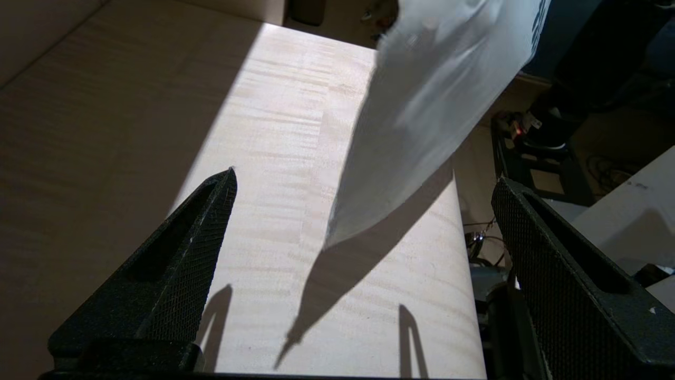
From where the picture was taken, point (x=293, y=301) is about 20 cm away.
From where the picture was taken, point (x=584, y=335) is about 7 cm away.
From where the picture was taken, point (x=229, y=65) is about 32 cm away.
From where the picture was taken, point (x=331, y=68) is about 35 cm away.
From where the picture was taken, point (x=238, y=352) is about 17 cm away.
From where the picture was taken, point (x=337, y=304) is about 20 cm away.
